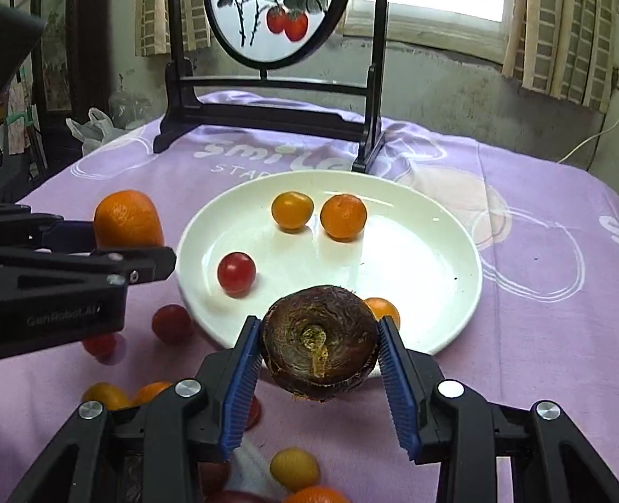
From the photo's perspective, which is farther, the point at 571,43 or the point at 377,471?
the point at 571,43

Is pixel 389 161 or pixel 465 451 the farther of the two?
pixel 389 161

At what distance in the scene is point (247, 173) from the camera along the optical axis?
0.42m

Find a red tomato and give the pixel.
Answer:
(236, 273)

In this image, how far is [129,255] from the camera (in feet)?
0.46

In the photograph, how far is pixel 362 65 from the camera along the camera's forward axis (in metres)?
0.95

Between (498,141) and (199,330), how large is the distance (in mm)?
1047

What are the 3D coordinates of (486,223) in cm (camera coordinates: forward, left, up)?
(33.6, -19.5, 2.9)

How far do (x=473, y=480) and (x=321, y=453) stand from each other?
6.03 inches

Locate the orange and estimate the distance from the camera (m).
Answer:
(127, 217), 0.154 m

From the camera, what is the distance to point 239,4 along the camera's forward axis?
406 millimetres

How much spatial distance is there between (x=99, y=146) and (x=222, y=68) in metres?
0.54

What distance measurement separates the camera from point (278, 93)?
109.7 cm

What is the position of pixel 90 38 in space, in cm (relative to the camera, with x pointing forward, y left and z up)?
(106.0, 100.5, 94.6)

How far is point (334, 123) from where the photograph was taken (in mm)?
460

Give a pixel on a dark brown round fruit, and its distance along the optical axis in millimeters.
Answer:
(319, 340), 109 millimeters

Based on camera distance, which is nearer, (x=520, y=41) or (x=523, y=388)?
(x=523, y=388)

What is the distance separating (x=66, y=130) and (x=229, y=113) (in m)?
1.36

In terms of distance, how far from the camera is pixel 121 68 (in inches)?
49.56

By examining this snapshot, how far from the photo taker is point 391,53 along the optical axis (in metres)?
0.90
